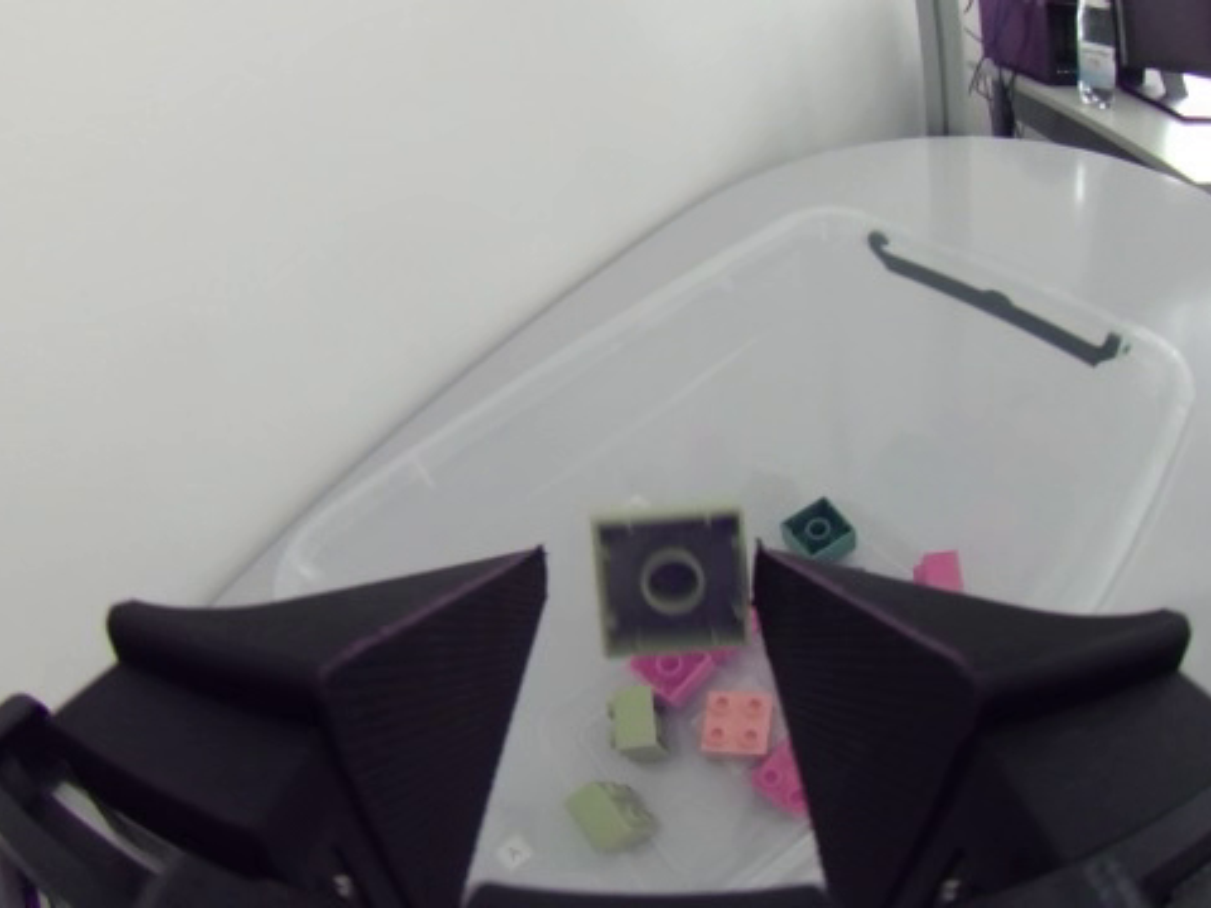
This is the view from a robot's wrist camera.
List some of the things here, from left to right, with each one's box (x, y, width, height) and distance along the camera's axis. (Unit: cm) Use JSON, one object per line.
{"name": "clear plastic tray", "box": [275, 209, 918, 681], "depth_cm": 26.6}
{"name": "light green toy brick", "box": [565, 782, 93, 71], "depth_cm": 20.6}
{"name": "light green toy brick", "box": [608, 686, 61, 76], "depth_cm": 23.6}
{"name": "magenta toy brick", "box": [631, 651, 96, 58], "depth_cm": 26.2}
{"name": "pink toy brick", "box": [699, 691, 76, 66], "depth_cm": 24.0}
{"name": "magenta toy brick", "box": [749, 742, 58, 75], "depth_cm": 21.4}
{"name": "dark teal toy brick", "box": [782, 497, 73, 65], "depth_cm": 30.6}
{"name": "magenta toy brick", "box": [913, 550, 51, 43], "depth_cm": 25.1}

